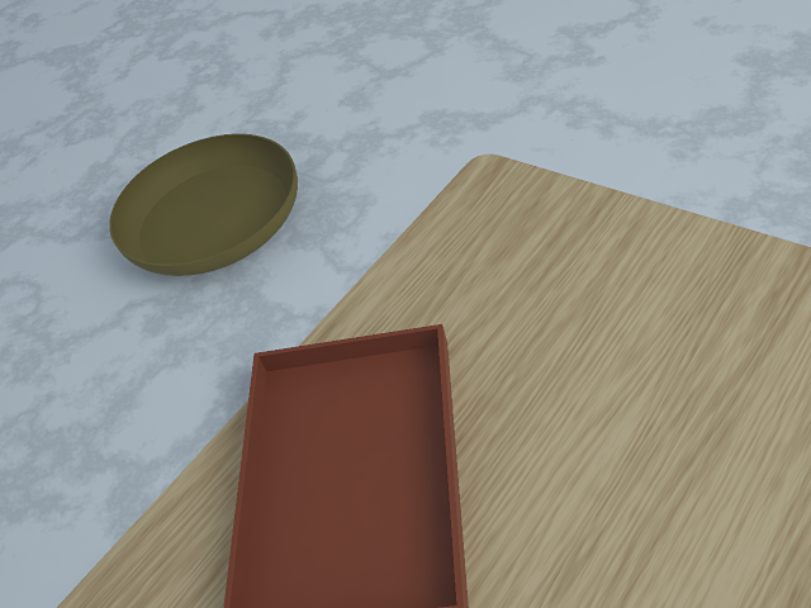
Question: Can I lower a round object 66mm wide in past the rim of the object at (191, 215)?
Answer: Yes.

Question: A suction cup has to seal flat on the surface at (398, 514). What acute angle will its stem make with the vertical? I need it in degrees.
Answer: 0

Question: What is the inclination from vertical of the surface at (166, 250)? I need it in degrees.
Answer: 90

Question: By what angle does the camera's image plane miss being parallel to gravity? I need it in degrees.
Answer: 47

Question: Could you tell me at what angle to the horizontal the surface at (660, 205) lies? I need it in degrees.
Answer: 6

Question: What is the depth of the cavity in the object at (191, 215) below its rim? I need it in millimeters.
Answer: 21

